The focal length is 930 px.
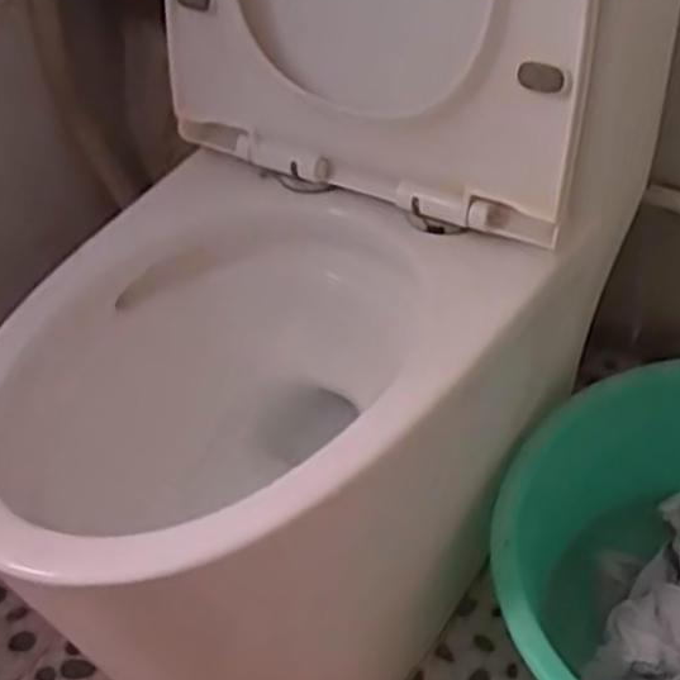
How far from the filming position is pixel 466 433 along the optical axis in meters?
0.763

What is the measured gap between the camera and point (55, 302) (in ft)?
2.470

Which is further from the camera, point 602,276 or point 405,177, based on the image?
point 602,276

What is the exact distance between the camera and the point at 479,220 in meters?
0.753

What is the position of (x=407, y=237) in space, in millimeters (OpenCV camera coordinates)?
(58, -85, 794)

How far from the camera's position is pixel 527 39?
664mm

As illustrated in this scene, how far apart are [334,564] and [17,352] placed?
290 mm

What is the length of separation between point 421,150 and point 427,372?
0.187 m

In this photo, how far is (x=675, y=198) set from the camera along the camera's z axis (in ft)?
3.085

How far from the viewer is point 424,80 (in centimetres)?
71.7

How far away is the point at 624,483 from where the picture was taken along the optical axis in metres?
0.933

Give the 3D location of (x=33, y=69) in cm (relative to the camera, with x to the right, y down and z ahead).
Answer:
(-32.0, -28.3, 106.1)

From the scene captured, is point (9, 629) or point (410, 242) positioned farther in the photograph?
point (9, 629)

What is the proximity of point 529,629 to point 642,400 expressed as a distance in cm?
29.8

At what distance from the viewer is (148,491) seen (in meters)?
0.791

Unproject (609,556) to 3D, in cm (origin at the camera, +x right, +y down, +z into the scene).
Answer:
(27.1, 21.7, 89.4)

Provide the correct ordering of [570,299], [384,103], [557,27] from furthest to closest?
[570,299] > [384,103] > [557,27]

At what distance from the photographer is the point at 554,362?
2.860 ft

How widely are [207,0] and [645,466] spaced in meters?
0.598

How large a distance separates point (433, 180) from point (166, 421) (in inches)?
11.96

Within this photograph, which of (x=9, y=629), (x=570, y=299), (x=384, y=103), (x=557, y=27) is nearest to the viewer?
(x=557, y=27)

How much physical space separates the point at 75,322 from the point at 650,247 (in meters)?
0.640

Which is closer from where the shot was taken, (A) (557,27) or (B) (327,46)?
(A) (557,27)
